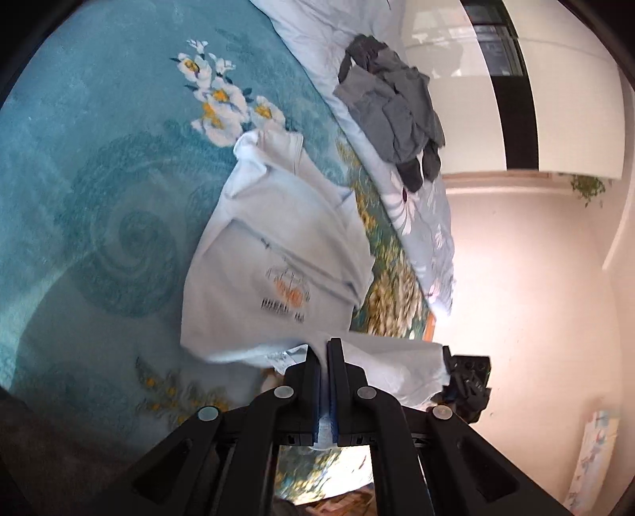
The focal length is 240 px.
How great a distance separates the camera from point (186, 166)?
0.701ft

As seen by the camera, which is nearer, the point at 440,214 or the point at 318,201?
the point at 318,201

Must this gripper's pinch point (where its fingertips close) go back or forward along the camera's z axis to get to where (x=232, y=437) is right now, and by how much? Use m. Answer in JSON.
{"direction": "back", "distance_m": 0.072}

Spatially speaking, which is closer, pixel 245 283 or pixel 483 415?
pixel 245 283

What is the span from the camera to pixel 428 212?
2.445ft

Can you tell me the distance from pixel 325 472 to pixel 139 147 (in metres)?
0.646

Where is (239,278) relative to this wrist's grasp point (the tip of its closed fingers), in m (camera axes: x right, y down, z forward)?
(-0.089, -0.035, 0.129)

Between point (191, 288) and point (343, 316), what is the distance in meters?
0.288

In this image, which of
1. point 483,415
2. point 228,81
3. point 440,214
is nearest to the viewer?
point 228,81

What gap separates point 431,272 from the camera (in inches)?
32.08

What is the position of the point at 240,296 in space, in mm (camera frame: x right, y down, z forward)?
(-89, 19, 260)

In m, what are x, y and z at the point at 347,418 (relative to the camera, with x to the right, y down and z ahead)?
(0.009, 0.045, 0.069)

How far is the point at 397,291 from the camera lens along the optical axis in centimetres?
69.6

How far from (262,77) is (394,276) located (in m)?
0.581

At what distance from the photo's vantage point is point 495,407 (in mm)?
1457

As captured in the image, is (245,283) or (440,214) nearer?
(245,283)

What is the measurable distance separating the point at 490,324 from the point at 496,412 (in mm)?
823

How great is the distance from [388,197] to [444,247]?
1.914ft

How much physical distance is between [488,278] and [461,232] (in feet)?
2.444

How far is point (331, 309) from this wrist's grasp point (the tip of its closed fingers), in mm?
278

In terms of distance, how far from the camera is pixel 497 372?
62.84 inches

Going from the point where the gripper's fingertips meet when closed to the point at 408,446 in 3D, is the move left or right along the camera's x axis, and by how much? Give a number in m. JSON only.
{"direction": "right", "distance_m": 0.023}

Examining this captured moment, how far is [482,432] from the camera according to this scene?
4.627 feet

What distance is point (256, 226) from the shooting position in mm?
270

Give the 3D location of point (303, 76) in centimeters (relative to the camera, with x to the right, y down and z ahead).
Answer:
(-3.3, -39.1, 34.8)

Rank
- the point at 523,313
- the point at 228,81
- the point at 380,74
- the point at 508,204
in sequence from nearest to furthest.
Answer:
the point at 228,81, the point at 380,74, the point at 523,313, the point at 508,204

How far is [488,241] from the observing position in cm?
228.8
